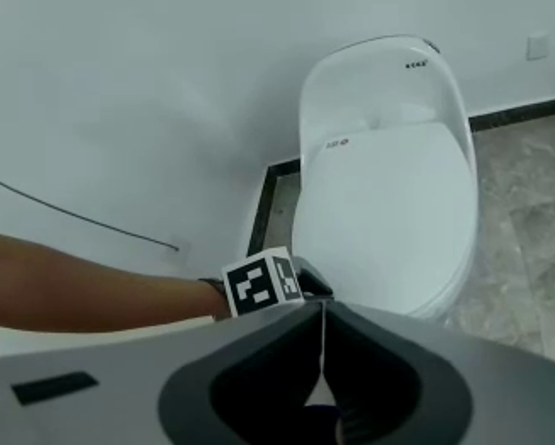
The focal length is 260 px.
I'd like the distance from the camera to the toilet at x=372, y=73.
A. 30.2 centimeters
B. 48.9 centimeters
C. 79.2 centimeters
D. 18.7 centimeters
B. 48.9 centimeters
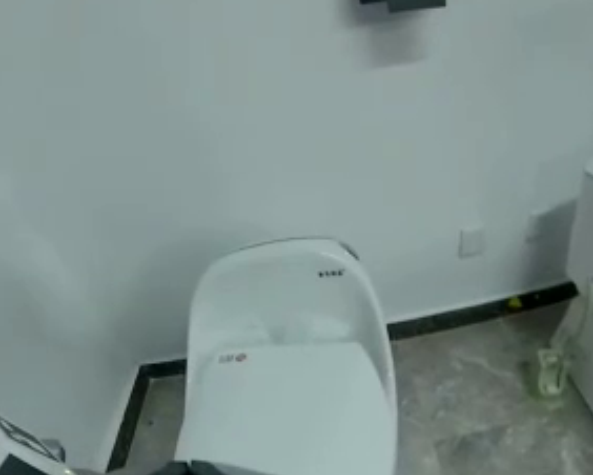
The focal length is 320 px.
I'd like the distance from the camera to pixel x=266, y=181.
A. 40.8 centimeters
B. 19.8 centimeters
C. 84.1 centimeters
C. 84.1 centimeters
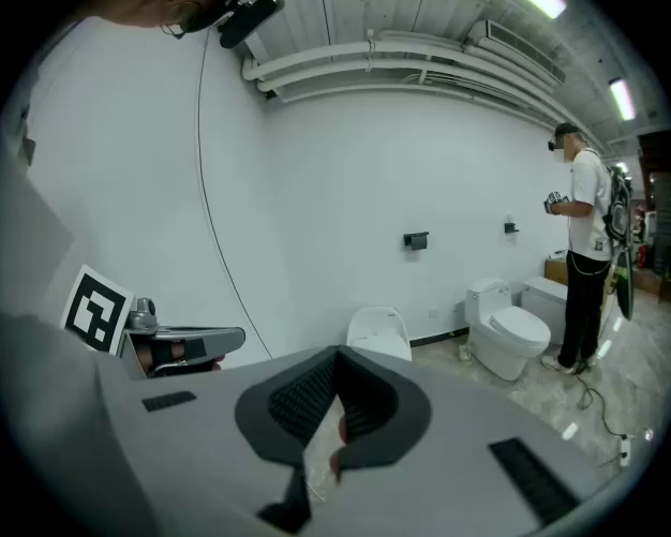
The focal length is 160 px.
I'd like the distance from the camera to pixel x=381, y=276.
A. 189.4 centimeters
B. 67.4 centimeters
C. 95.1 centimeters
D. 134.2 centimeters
D. 134.2 centimeters
